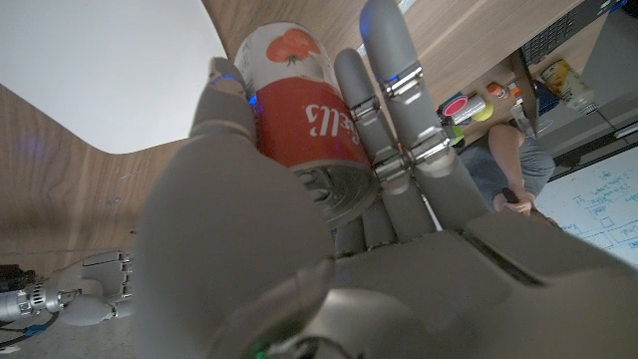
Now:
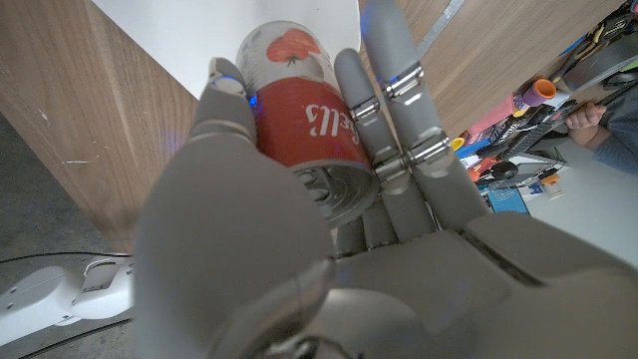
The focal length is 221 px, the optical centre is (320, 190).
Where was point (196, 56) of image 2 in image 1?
[69, 95]
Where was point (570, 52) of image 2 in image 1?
hidden
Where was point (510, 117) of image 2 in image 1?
hidden
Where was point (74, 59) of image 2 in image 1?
out of view
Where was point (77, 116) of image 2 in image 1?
out of view
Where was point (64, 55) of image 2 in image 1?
out of view
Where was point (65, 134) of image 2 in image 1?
out of view
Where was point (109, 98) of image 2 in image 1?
out of view
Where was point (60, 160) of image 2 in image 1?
out of view
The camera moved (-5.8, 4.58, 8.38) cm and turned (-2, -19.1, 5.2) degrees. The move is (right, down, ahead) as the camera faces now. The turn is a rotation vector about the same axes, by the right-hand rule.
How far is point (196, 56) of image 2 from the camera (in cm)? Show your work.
In image 1: (69, 95)
Lens distortion: small, but non-square pixels can throw off triangulation
Estimated depth ~ 23.5 cm
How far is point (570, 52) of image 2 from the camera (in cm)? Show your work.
In image 1: hidden, so can't triangulate
Estimated depth ~ 57.7 cm
